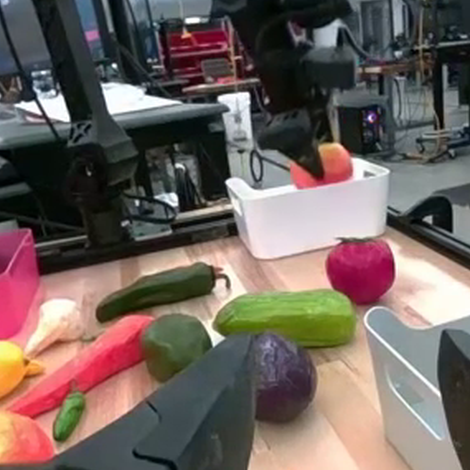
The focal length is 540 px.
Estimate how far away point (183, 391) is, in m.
0.08
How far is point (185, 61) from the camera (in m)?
3.95
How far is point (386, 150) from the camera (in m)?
4.72
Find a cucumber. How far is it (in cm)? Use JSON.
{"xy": [310, 317], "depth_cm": 44.0}
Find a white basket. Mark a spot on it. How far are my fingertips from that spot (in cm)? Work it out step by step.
Where the fingertips would meet: at (352, 356), depth ~ 10.9 cm
White basket: at (292, 221), depth ~ 64.8 cm
Forward = object depth - fingertip depth = 64.8 - 10.9 = 53.9 cm
Right of the fingertips ~ -1.9 cm
Down from the fingertips ~ -7.0 cm
Straight-line distance = sqrt(forward**2 + right**2 + down**2) = sqrt(53.9**2 + (-1.9)**2 + (-7.0)**2) = 54.4 cm
